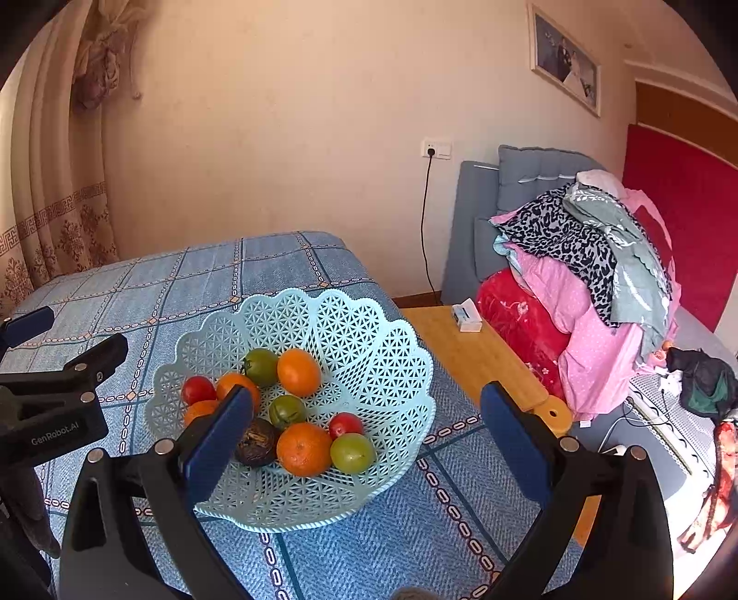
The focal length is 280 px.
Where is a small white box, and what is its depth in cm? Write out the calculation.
Position in the image: (467, 315)
Endpoints: (460, 303), (474, 332)
Apparent span = √((474 - 460)² + (332 - 303)²) = 32 px
True span ≈ 12.9 cm
Depth = focal length · true span / apparent span = 280 · 12.9 / 32 = 112.9 cm
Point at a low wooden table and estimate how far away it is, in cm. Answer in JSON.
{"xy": [466, 355], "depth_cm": 94.1}
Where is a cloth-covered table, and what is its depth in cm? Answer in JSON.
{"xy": [138, 286], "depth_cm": 37.2}
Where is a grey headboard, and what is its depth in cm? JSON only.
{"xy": [479, 217], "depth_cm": 133.7}
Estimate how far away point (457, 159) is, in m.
1.287
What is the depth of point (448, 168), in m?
1.300
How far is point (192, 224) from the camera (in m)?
1.004
